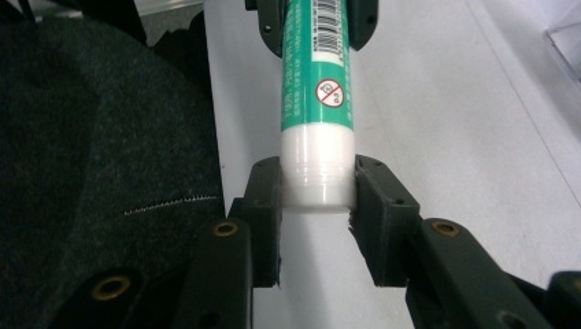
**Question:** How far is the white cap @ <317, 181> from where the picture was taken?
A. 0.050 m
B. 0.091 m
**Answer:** B

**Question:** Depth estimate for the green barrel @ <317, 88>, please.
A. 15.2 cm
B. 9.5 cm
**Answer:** B

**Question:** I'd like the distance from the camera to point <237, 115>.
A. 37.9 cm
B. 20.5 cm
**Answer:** B

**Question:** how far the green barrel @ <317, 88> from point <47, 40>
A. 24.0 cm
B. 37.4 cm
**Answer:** A

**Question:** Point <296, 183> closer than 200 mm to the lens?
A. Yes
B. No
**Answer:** A

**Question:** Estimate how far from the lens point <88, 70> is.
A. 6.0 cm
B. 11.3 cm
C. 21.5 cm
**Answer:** C

